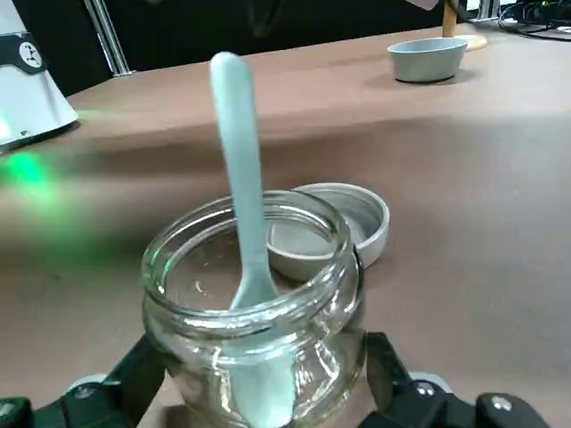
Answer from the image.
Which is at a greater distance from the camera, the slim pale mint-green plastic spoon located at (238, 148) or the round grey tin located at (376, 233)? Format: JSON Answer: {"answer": "round grey tin"}
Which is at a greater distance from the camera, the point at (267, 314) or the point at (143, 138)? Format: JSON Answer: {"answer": "point at (143, 138)"}
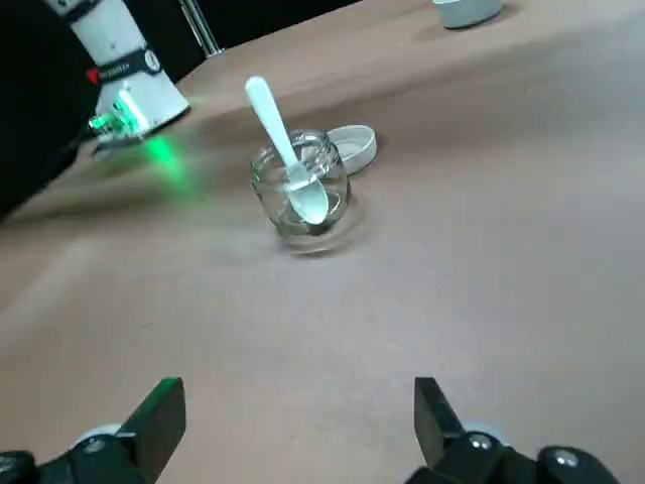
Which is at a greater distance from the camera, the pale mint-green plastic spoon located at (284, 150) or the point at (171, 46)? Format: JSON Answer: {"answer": "point at (171, 46)"}
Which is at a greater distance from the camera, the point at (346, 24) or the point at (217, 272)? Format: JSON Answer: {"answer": "point at (346, 24)"}
